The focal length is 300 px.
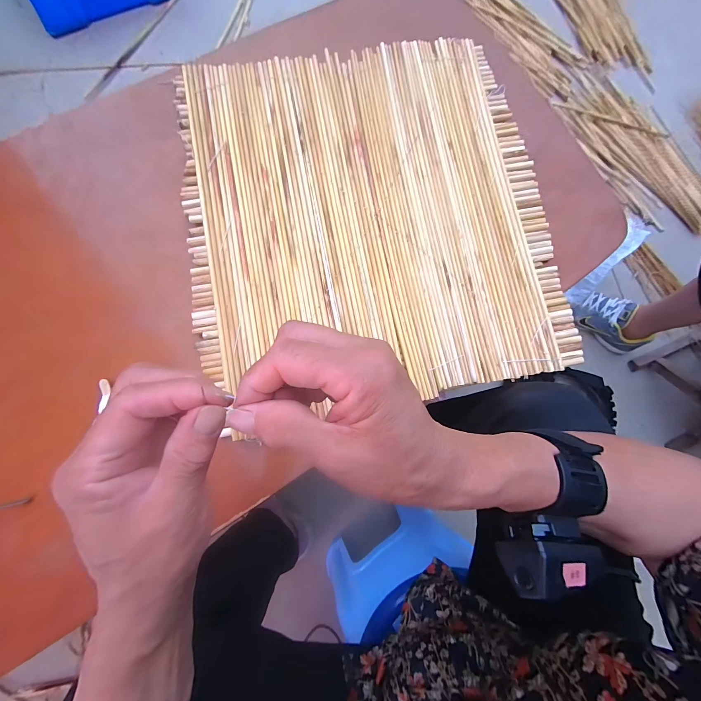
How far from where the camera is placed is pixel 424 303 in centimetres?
38.4

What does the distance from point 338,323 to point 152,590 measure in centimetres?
28.7

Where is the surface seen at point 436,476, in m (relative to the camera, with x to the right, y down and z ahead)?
(0.043, 0.063, 0.149)

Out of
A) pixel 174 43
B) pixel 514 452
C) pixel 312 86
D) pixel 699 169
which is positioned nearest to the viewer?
pixel 514 452

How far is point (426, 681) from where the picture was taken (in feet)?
0.92

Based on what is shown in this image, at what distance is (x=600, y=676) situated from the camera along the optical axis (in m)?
0.17

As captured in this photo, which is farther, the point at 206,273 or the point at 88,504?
the point at 206,273

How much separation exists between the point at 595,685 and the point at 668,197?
52.51 inches

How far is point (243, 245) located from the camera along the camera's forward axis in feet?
1.26

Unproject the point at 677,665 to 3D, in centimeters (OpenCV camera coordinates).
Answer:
(15.9, 15.4, 14.5)

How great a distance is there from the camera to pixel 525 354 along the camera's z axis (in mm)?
377

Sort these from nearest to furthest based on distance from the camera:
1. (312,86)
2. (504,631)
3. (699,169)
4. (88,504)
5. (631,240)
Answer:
1. (88,504)
2. (504,631)
3. (312,86)
4. (631,240)
5. (699,169)

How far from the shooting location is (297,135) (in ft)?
1.35

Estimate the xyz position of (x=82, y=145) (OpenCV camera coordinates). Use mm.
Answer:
(-372, -284, 413)

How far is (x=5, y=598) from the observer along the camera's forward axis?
0.32m

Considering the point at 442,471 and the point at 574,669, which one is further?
the point at 574,669

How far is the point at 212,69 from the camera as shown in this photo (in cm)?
41.6

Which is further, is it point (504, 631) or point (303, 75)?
point (303, 75)

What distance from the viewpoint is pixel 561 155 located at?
0.44 m

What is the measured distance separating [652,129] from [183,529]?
1.54m

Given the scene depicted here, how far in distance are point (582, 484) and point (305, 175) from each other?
0.44 metres

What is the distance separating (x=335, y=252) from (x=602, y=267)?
674mm

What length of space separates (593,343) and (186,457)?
1040 mm
